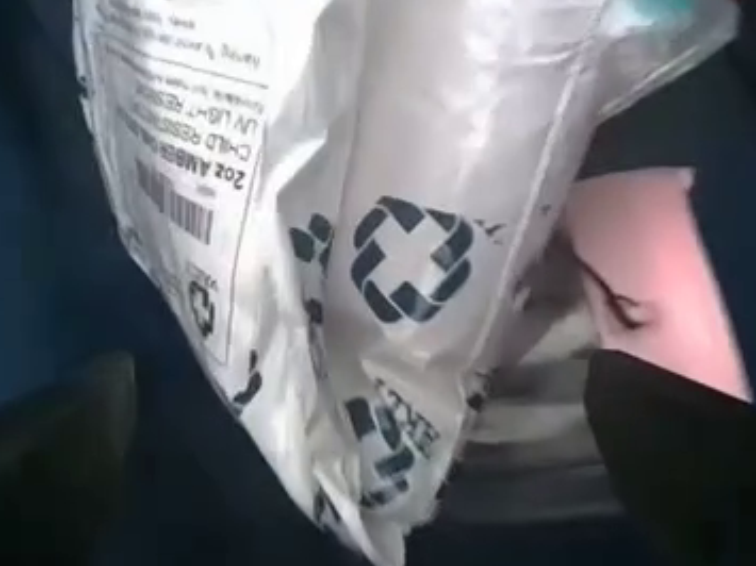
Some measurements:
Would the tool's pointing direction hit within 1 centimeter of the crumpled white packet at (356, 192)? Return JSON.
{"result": false}
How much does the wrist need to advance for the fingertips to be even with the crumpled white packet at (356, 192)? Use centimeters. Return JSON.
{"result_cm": 1.7}
